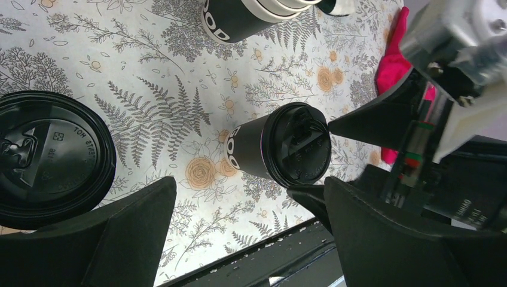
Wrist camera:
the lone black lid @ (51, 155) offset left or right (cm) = left 15
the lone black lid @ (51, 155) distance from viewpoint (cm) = 19
